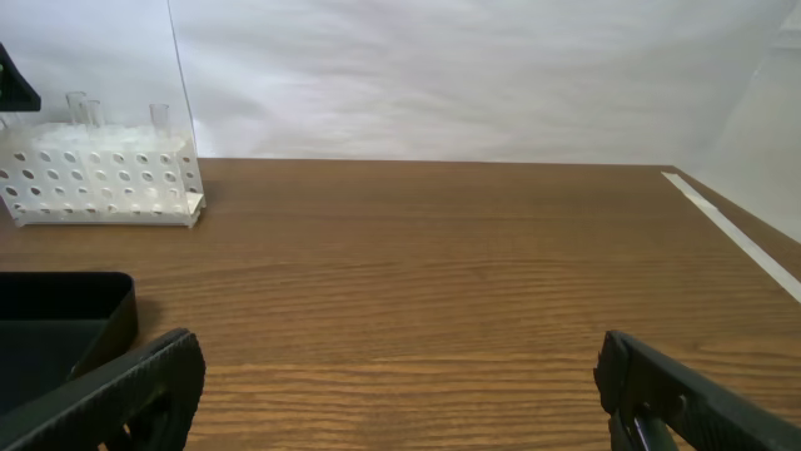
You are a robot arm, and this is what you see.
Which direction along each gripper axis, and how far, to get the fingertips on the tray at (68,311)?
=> 26.2 cm to the left / 13.3 cm down / 17.1 cm forward
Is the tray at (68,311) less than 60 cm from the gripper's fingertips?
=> yes
